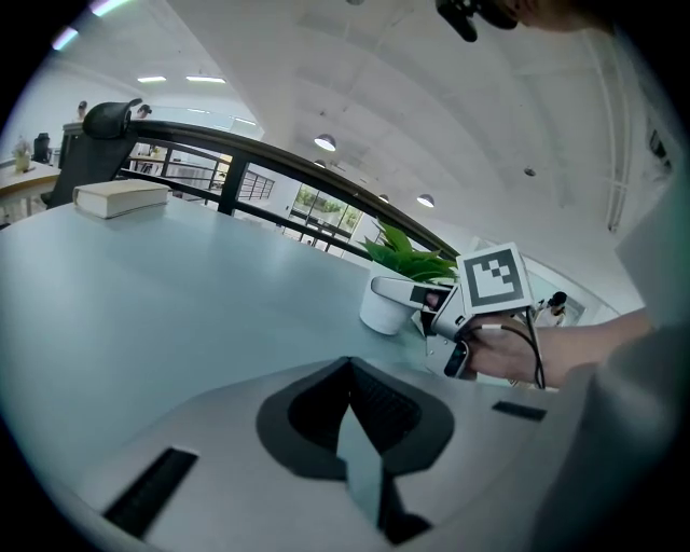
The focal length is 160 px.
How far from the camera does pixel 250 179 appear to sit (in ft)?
13.079

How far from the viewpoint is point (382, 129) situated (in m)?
3.327

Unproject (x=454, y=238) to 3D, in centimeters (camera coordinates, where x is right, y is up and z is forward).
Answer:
(341.1, 118.2, 442.0)

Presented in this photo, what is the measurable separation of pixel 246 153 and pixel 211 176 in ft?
9.958

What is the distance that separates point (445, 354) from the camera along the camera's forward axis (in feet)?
0.547

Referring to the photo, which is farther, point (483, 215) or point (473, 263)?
point (483, 215)

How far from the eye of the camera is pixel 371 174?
18.879 ft

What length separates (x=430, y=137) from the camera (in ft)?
9.210

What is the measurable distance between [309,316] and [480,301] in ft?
0.689

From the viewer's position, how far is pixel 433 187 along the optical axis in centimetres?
475.9

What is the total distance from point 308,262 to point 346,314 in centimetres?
19.2

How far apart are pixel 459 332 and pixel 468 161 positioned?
4784 millimetres

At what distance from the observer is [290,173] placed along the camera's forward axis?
0.495 m

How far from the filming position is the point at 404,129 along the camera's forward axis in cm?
298.0

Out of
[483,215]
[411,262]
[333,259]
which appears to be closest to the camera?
[411,262]

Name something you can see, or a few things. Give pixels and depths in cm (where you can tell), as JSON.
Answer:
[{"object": "pot", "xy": [383, 306], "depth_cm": 24.5}, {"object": "book", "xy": [120, 196]}]

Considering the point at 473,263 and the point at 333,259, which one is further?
the point at 333,259

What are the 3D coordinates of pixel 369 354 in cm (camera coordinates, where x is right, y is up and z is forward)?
(3.4, -10.7, 21.0)
